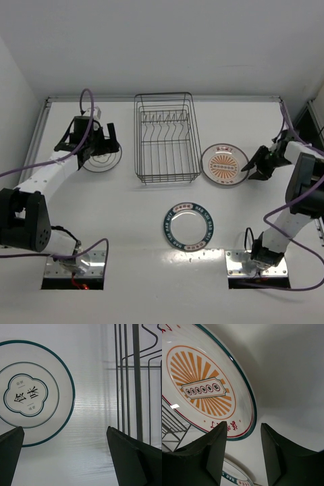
The along-axis distance from the fingertips to the plate located at (20, 392) works out to 10.9 centimetres.
The rack located at (150, 379) lies roughly 25.6 centimetres from the fingertips.
Lining my fingers up with the plate located at (20, 392) takes a sideways move of 8.2 centimetres left.
